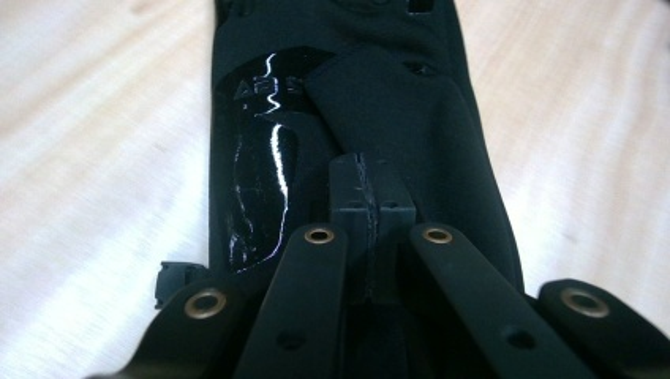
> Distance from camera to pixel <103, 172>: does it exceed 20 centimeters?
(1) Yes
(2) No
(2) No
> How far does pixel <187, 332> sit from pixel <139, 144>?
(1) 14 centimeters
(2) 9 centimeters
(2) 9 centimeters
> Judge whether pixel <198, 234> lies more than 7 centimeters away from the camera.
(1) No
(2) Yes
(2) Yes
> Compute the depth of pixel <482, 226> in camera coordinates.
(1) 35 centimeters
(2) 15 centimeters
(3) 23 centimeters
(4) 10 centimeters
(4) 10 centimeters
